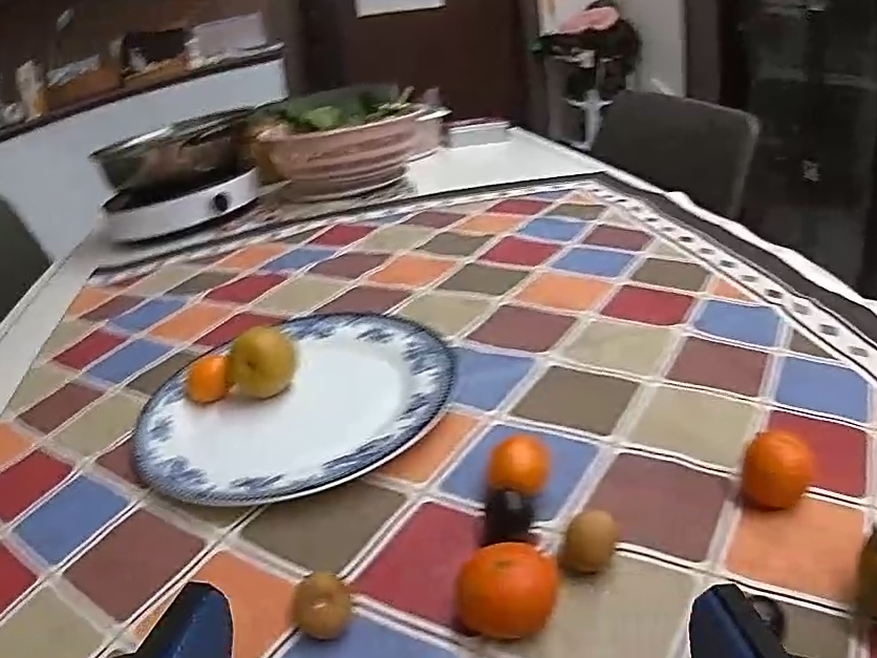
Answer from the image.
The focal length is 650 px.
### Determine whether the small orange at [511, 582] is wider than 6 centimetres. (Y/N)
N

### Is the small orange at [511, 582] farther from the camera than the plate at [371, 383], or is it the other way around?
The plate

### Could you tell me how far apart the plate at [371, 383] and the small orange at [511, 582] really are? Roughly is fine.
22 centimetres

